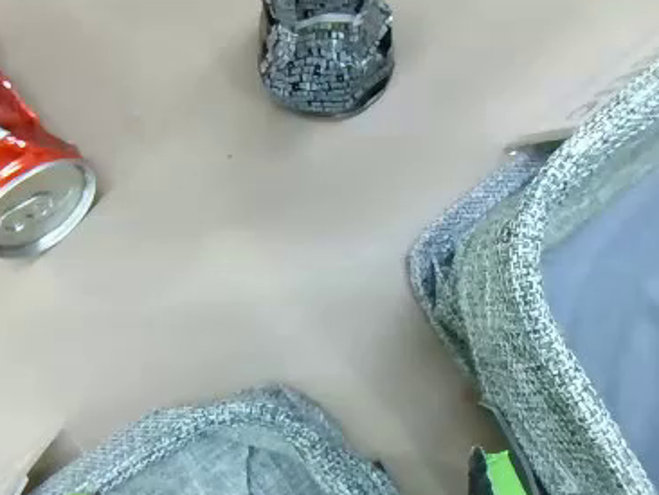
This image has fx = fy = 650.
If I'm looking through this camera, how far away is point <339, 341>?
246 mm
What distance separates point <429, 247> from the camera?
247 mm
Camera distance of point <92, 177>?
256 mm
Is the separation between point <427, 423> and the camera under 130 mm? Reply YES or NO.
NO
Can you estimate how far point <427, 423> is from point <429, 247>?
66 mm
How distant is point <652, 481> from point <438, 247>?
126 mm
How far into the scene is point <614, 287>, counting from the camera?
237 mm
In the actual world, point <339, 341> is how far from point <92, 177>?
120 mm
